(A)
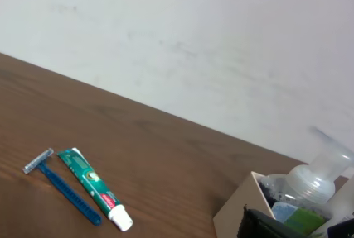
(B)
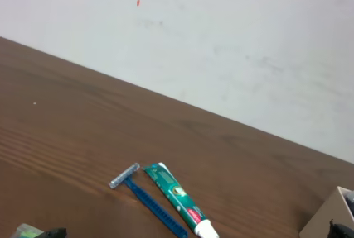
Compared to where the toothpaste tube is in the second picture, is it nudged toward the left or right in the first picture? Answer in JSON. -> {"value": "left"}
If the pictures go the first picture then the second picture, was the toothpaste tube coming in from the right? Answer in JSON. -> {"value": "no"}
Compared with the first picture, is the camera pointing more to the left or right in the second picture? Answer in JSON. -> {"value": "left"}
